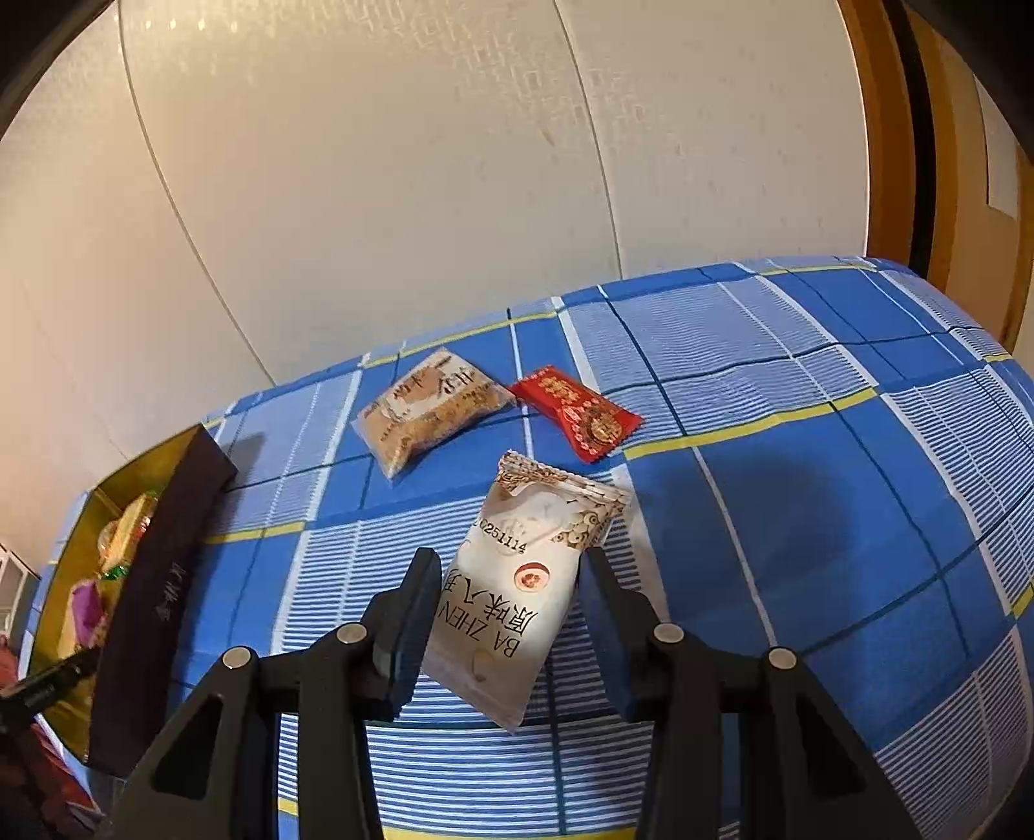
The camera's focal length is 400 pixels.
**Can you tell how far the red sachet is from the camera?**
0.187 metres.

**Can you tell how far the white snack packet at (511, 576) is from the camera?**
0.118 metres.

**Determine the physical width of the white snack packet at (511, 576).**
0.039 metres.

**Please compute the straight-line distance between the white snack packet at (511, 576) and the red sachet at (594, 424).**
0.095 metres.

